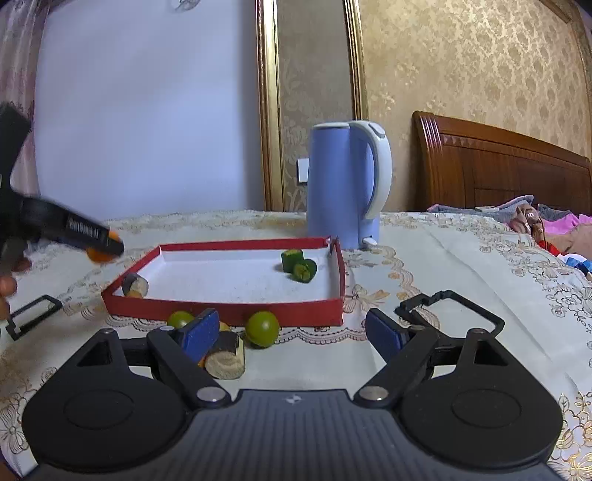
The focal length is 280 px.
Input: Measure the point at (189, 162) to the red tray at (229, 309), straight line. Round it.
Output: Approximately 95 centimeters
Input: I need to know which of the wooden headboard at (500, 170) and the red tray at (229, 309) is farther from the camera.
Output: The wooden headboard
Input: Which is the far one, the point at (507, 111) or the blue kettle at (346, 185)?
Output: The point at (507, 111)
Input: Compare the depth of the point at (164, 192) and the point at (172, 348); which is closer to the camera?
Output: The point at (172, 348)
